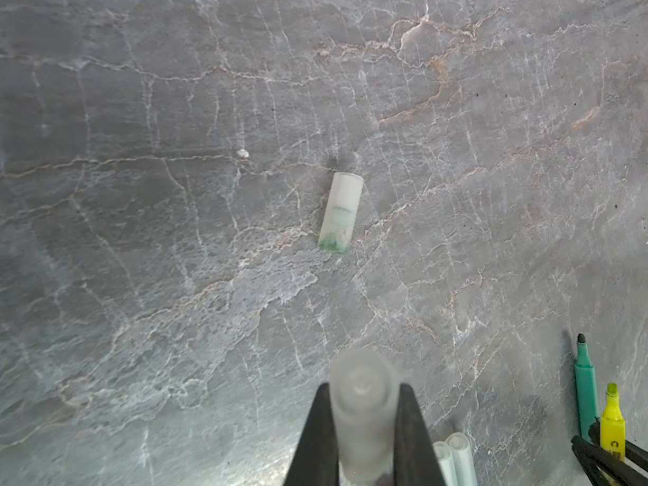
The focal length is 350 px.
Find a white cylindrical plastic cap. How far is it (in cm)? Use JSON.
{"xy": [346, 190], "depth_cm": 16.9}
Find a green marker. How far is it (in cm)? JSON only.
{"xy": [582, 366], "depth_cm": 30.9}
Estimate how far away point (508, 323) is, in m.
0.261
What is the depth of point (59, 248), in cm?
11.6
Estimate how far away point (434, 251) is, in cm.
22.0
